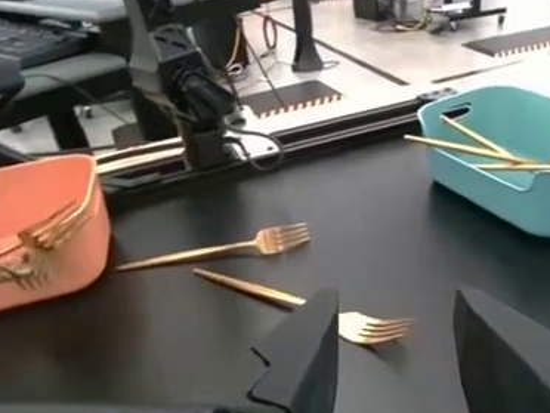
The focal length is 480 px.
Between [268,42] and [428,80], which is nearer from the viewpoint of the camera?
[428,80]

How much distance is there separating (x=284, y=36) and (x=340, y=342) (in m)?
4.639

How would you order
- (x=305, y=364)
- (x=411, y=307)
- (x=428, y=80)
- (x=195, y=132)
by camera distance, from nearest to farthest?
(x=305, y=364) → (x=411, y=307) → (x=195, y=132) → (x=428, y=80)

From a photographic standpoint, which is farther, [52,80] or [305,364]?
[52,80]

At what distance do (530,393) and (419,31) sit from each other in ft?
16.399

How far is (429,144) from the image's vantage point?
494 mm

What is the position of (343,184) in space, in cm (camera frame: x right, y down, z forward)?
(8.3, -2.6, 57.0)

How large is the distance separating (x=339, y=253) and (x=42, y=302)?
27.3 centimetres

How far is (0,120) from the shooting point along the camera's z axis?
86.8cm

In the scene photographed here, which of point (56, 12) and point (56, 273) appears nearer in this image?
point (56, 273)

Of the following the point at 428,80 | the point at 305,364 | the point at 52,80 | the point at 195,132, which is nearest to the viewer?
the point at 305,364

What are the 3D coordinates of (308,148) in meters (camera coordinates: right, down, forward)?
(0.046, -0.075, 0.636)

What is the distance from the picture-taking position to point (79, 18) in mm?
1064

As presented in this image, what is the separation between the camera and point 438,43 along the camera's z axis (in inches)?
162.77

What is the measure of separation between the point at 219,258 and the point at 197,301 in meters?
0.060

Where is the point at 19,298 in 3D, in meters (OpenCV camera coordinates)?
(-0.218, 0.080, 0.449)

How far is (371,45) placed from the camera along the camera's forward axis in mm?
4357

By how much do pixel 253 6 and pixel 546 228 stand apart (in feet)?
3.262

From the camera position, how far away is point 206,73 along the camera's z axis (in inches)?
22.48

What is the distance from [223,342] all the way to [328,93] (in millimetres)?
3110

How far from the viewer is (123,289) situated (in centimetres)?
46.1

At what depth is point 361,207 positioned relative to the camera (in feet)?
1.701

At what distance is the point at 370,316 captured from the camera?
37.8cm
